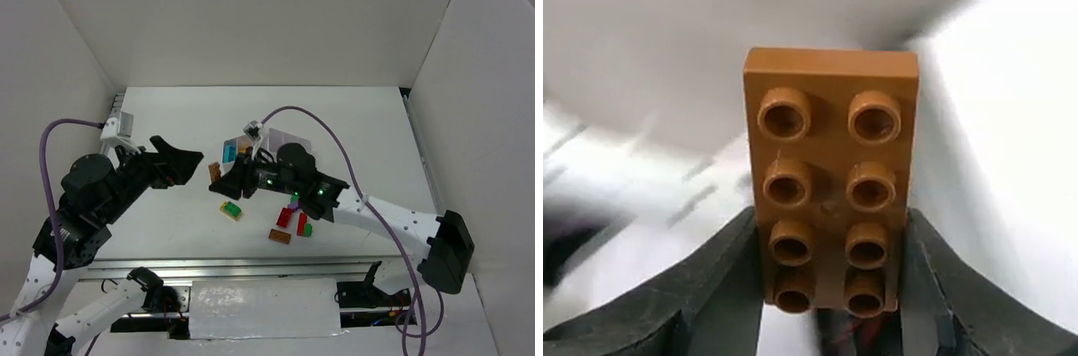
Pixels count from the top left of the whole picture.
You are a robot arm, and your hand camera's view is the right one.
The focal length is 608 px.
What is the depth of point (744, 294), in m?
0.113
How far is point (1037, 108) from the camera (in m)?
0.482
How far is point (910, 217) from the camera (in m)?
0.134
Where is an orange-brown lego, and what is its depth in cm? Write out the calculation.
Pixel: (830, 173)
Endpoints: (753, 181), (908, 185)
Apparent span = sqrt((908 - 753)^2 + (185 - 181)^2) = 155 px
Actual span ≈ 3.1 cm
Distance = focal length * actual span / apparent span = 608 * 3.1 / 155 = 12.2 cm
